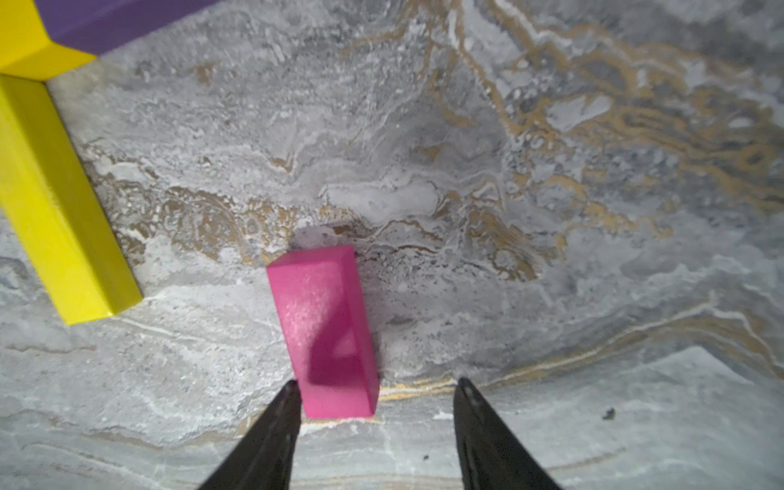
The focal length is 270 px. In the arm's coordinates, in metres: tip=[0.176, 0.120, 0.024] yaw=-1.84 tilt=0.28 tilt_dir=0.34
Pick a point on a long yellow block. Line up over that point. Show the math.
Long yellow block: at (55, 203)
Going straight down, the gripper lands at: (389, 358)
Offset right in the image ≈ -0.130 m
Offset up in the image ≈ 0.058 m
Image right, in the arm's axes = (cos(yaw), sin(yaw)) = (cos(-1.84), sin(-1.84)) = (-0.266, -0.964)
Image up, in the arm's axes = (-sin(yaw), cos(yaw)) = (0.964, -0.266)
Move = offset right * image right + offset up * image up = -0.130 * (-0.266, -0.964) + 0.058 * (0.964, -0.266) = (0.090, 0.110) m
Goal = tip + move = (0.176, 0.120) + (0.090, 0.110) = (0.266, 0.230) m
Length of the move = sqrt(0.090^2 + 0.110^2) = 0.142 m
Lined up to begin with (within 0.02 m)? 0.142 >= 0.02, so no
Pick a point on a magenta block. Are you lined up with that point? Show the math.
Magenta block: at (325, 331)
Going straight down, the gripper lands at: (389, 358)
Offset right in the image ≈ -0.021 m
Offset up in the image ≈ 0.020 m
Image right, in the arm's axes = (cos(yaw), sin(yaw)) = (cos(-1.84), sin(-1.84)) = (-0.266, -0.964)
Image up, in the arm's axes = (-sin(yaw), cos(yaw)) = (0.964, -0.266)
Move = offset right * image right + offset up * image up = -0.021 * (-0.266, -0.964) + 0.020 * (0.964, -0.266) = (0.025, 0.015) m
Goal = tip + move = (0.176, 0.120) + (0.025, 0.015) = (0.201, 0.135) m
Length of the move = sqrt(0.025^2 + 0.015^2) = 0.029 m
Lined up (within 0.02 m)? 0.029 >= 0.02, so no
